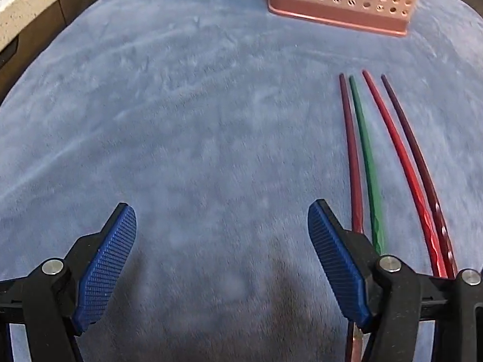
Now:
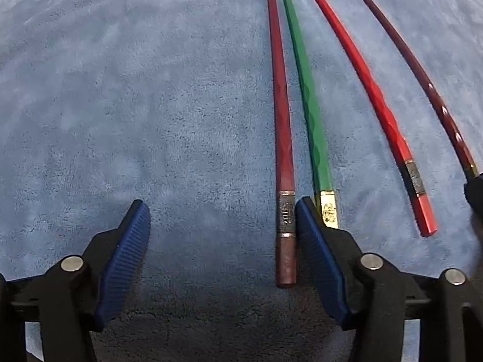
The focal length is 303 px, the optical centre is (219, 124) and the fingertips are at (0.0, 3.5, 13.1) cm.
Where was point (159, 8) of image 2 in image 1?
[253, 126]
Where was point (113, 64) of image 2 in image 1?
[216, 185]
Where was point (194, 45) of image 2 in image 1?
[286, 172]
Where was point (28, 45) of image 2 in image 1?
[123, 146]
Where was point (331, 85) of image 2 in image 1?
[394, 215]
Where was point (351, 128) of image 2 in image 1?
[406, 253]
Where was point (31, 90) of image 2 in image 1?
[133, 199]
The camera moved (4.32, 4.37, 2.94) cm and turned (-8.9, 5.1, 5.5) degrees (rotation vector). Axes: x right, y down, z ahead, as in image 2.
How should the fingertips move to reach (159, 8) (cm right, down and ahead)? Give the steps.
Same point in image 1: (253, 126)
Lens distortion: too large to triangulate
Depth ≈ 19.0 cm
Right of the camera ≈ -4.0 cm
Down from the camera ≈ -7.7 cm
From the fingertips = (right, down, depth) − fingertips = (-4.0, -7.7, 19.0) − (0.0, 3.5, 13.1) = (-4.0, -11.2, 5.9) cm
Between the fingers? no
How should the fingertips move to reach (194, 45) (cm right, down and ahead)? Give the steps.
Same point in image 1: (286, 172)
Lens distortion: small
Without the rotation = (286, 172) rotated by (8.9, -5.1, -5.5) degrees = (260, 119)
Shift in y = 119 − 45 = 74 px
Pixels from centre = 119 − 124 = -5 px
Depth = (focal length × move down − pixels from centre × move ahead) ÷ shift = (303 × 4.37 − (-5) × 2.94) ÷ 74 = (1324.11 − (-14.7)) ÷ 74 = 1338.81 ÷ 74 = 18.1 cm
Right of the camera ≈ -1.6 cm
Down from the camera ≈ -4.8 cm
From the fingertips = (right, down, depth) − fingertips = (-1.6, -4.8, 18.1) − (0.0, 3.5, 13.1) = (-1.6, -8.3, 5.0) cm
Between the fingers? no
